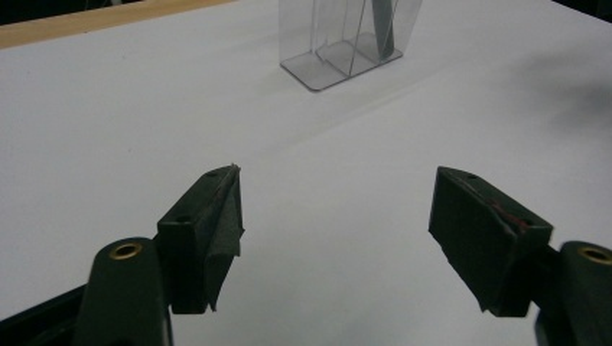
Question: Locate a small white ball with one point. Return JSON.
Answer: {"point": null}

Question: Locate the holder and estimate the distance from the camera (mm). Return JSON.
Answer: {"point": [350, 35], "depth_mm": 259}

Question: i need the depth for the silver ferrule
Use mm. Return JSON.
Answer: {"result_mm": null}

